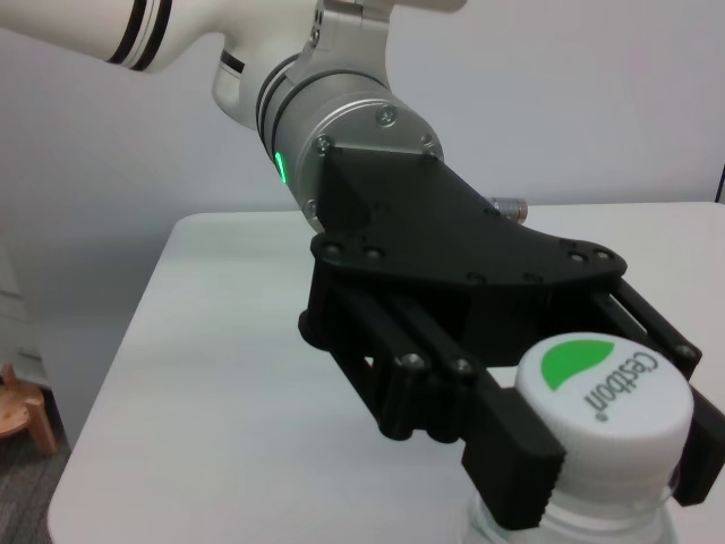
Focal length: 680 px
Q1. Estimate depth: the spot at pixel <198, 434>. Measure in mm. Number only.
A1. 442

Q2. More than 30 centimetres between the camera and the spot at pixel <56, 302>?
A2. Yes

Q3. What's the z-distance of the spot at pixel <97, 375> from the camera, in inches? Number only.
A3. 33.4

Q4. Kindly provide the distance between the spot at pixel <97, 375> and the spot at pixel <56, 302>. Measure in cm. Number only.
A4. 11.3

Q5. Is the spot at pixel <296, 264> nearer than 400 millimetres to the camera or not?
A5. No

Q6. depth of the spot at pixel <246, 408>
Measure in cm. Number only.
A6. 46.2

